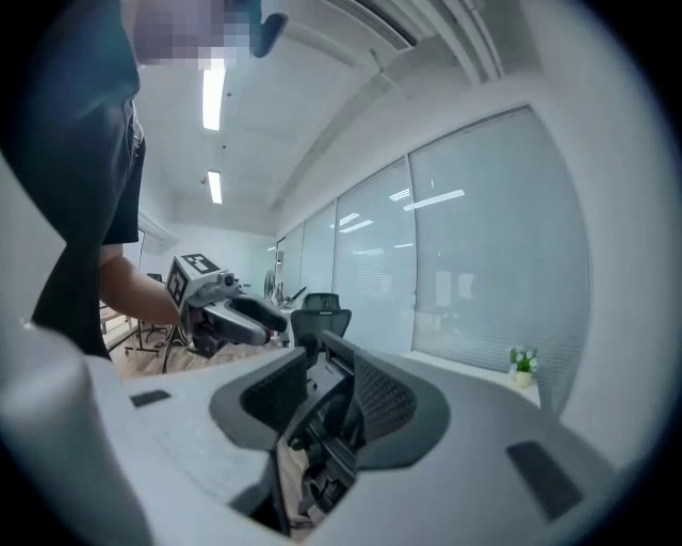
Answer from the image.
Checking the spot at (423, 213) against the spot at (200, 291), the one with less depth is the spot at (200, 291).
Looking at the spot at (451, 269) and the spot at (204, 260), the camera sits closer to the spot at (204, 260).
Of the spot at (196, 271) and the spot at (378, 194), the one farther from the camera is the spot at (378, 194).
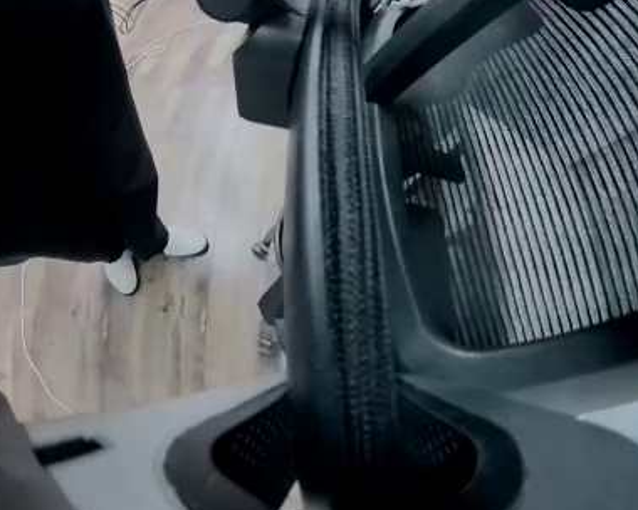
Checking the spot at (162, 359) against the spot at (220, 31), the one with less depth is the spot at (162, 359).
